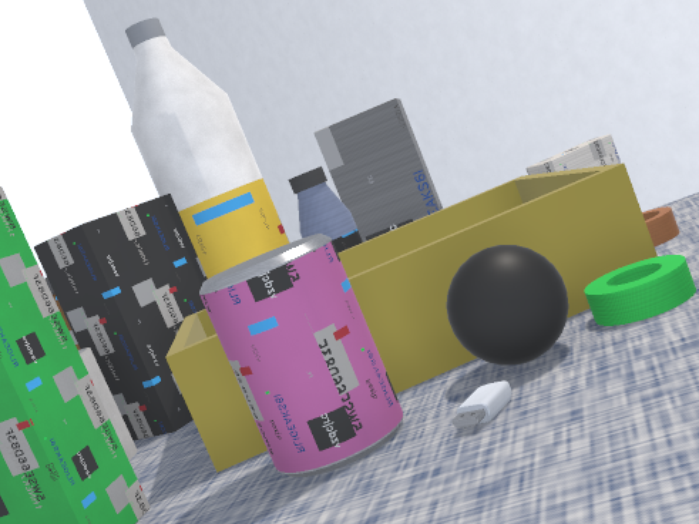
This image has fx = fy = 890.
What distance separates the plug seen at column 483, row 405 from the camera?
42.0 centimetres
please estimate depth for the can seen at column 303, row 356
43.5 centimetres
What is the depth value of pixel column 392, row 254?
72.5 centimetres
Find out if pixel column 133, row 254 is farther than 200 centimetres from the camera
no
camera distance: pixel column 674, row 501 less than pixel column 17, row 276?
yes
Looking at this photo, would you say pixel column 578, row 234 is nearer to the camera than pixel column 501, row 466?
no
